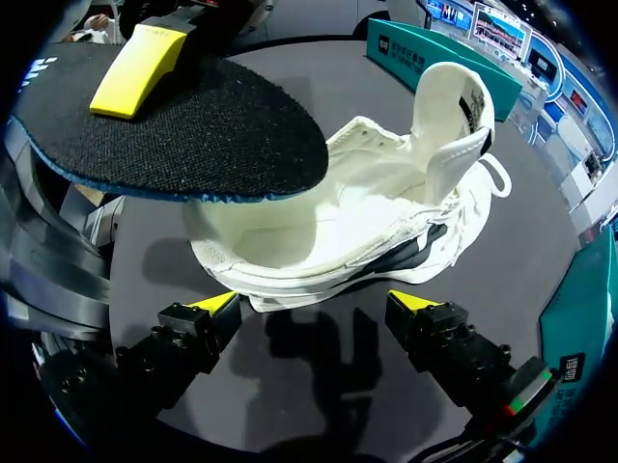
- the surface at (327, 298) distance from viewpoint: 7.0 in.
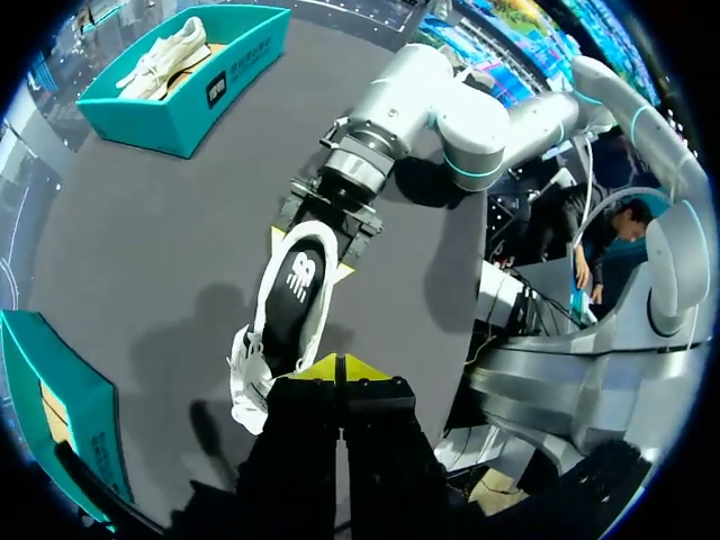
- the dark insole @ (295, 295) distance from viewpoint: 11.7 in.
